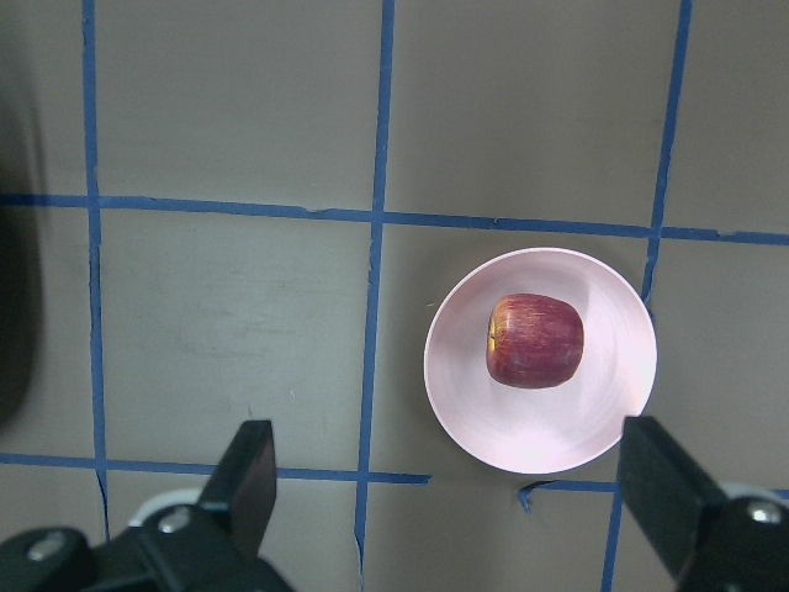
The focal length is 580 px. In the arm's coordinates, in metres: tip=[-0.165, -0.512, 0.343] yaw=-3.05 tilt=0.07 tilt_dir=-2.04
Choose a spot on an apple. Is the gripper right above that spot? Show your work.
Apple: at (535, 332)
Going straight down, the gripper lands at: (411, 282)
Error right in the image ≈ 0.089 m
Error up in the image ≈ -0.029 m
Image right, in the arm's axes = (cos(yaw), sin(yaw)) = (cos(-3.05), sin(-3.05)) = (-0.996, -0.091)
Image up, in the arm's axes = (-sin(yaw), cos(yaw)) = (0.091, -0.996)
Move = error right * image right + error up * image up = 0.089 * (-0.996, -0.091) + (-0.029) * (0.091, -0.996) = (-0.091, 0.021) m
Target = tip + move = (-0.165, -0.512) + (-0.091, 0.021) = (-0.256, -0.491) m
Distance to move = sqrt((-0.091)^2 + 0.021^2) = 0.093 m
Lined up (within 0.02 m)? 0.093 >= 0.02, so no
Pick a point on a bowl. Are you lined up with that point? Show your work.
Bowl: at (519, 431)
Going straight down, the gripper lands at: (411, 282)
Error right in the image ≈ 0.093 m
Error up in the image ≈ -0.134 m
Image right, in the arm's axes = (cos(yaw), sin(yaw)) = (cos(-3.05), sin(-3.05)) = (-0.996, -0.091)
Image up, in the arm's axes = (-sin(yaw), cos(yaw)) = (0.091, -0.996)
Move = error right * image right + error up * image up = 0.093 * (-0.996, -0.091) + (-0.134) * (0.091, -0.996) = (-0.105, 0.125) m
Target = tip + move = (-0.165, -0.512) + (-0.105, 0.125) = (-0.270, -0.387) m
Distance to move = sqrt((-0.105)^2 + 0.125^2) = 0.163 m
Lined up (within 0.02 m)? 0.163 >= 0.02, so no
